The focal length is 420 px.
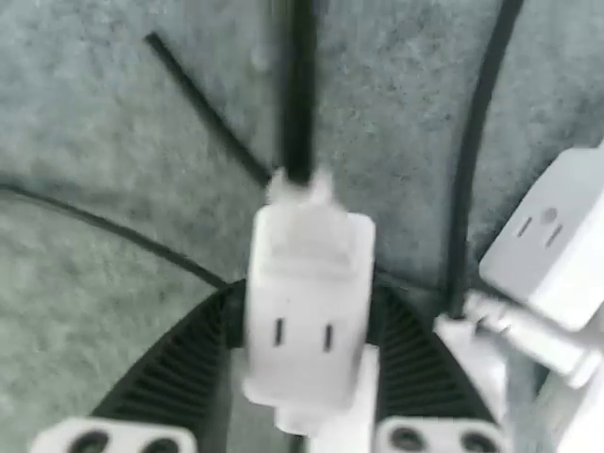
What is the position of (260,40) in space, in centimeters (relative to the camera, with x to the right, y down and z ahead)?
(-1.5, -5.6, 12.8)

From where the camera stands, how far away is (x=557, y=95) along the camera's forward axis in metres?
0.133

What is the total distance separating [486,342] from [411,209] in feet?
0.175

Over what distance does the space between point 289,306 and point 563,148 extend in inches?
3.98

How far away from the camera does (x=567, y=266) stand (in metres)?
0.115

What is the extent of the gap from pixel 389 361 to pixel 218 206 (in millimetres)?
74

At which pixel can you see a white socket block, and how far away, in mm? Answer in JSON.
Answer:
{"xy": [307, 274], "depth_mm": 109}

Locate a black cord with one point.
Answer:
(300, 85)

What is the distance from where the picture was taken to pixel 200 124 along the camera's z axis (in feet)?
0.434

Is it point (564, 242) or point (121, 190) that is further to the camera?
point (121, 190)

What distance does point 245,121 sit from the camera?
0.132m

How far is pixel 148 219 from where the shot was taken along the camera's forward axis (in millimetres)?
138

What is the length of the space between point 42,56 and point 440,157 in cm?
12.5

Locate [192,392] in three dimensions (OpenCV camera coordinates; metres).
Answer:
(-0.024, 0.033, 0.085)

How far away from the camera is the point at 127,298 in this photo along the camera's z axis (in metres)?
0.143

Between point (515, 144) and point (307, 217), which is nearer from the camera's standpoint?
point (307, 217)

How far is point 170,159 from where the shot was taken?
0.134 meters

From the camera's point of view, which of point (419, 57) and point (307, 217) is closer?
point (307, 217)

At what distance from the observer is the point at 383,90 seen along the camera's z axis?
0.432ft
